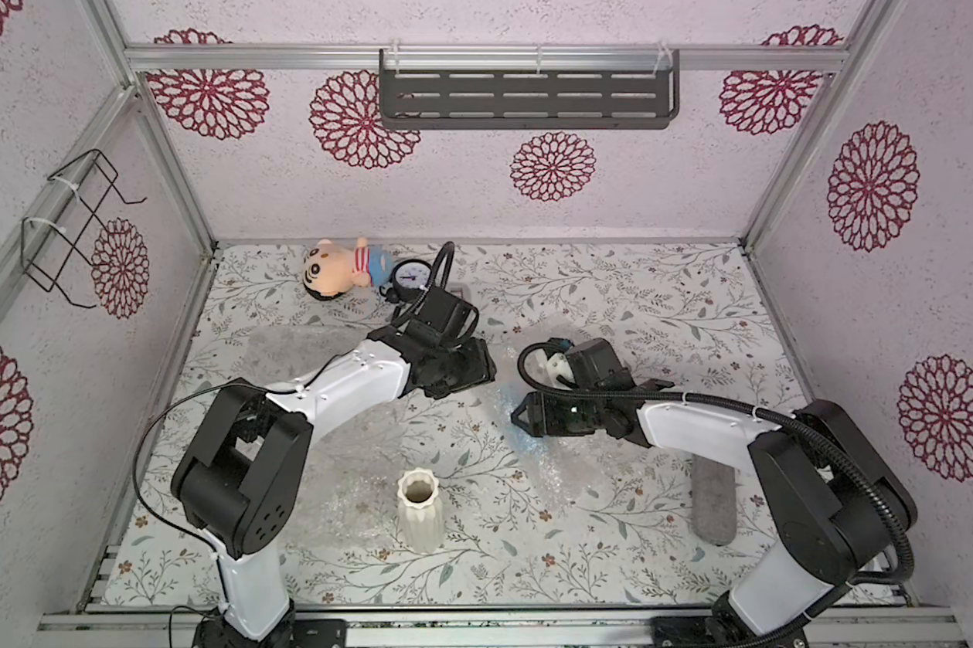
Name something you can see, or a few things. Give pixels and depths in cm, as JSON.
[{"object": "plush boy doll", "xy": [328, 270], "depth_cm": 108.9}, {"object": "cream ribbed vase", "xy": [421, 523], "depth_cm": 73.2}]
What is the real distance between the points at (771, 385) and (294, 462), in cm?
87.9
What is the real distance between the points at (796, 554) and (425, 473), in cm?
40.6
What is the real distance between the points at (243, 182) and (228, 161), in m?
0.056
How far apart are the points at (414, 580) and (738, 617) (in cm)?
41.5
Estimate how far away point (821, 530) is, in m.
0.468
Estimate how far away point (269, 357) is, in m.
1.058
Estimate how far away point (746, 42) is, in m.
0.950
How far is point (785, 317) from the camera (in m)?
1.177
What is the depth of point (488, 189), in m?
1.194
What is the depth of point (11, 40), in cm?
72.5
